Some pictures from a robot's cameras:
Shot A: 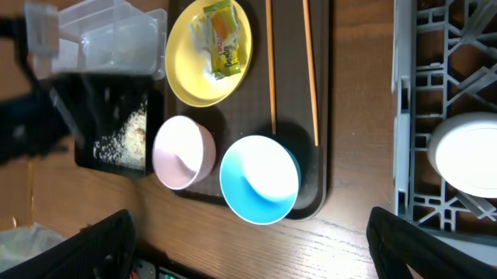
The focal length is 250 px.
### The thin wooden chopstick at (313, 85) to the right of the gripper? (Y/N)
Y

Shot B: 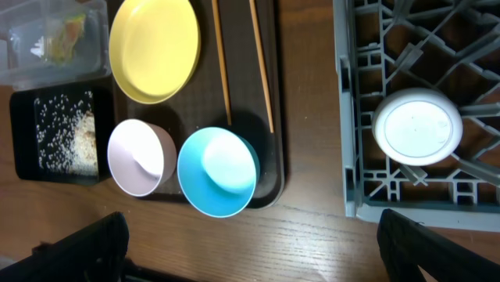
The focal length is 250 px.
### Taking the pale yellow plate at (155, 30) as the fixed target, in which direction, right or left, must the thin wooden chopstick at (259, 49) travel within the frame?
left

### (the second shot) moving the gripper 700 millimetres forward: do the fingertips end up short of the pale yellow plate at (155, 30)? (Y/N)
N

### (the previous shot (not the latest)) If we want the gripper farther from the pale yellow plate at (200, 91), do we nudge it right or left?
right

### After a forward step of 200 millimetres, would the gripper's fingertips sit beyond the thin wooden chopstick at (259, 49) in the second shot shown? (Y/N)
N

